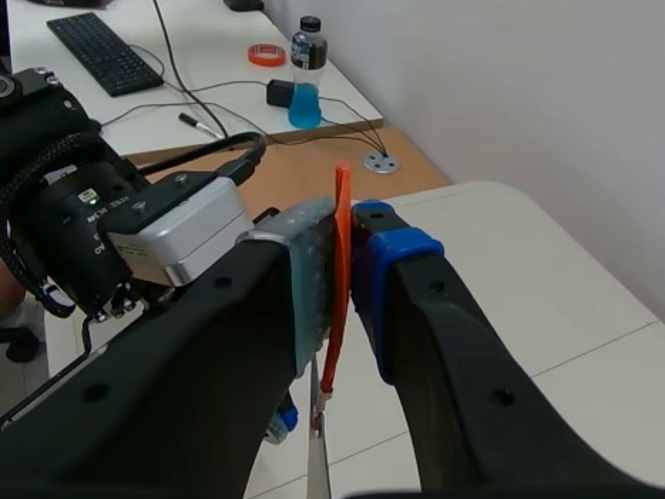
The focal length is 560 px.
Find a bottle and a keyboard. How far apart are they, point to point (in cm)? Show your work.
Bottle: pixel (311, 47), depth ≈ 105.1 cm
Keyboard: pixel (117, 69), depth ≈ 118.8 cm
Gap in the image plane ≈ 44.0 cm
Depth gap = 118.8 - 105.1 = 13.7 cm
Straight-line distance = √(gap in the image plane² + depth gap²) = √(44.0² + 13.7²) = 46.1 cm
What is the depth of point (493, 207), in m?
0.69
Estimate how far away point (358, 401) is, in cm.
45.8
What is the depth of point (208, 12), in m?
1.54
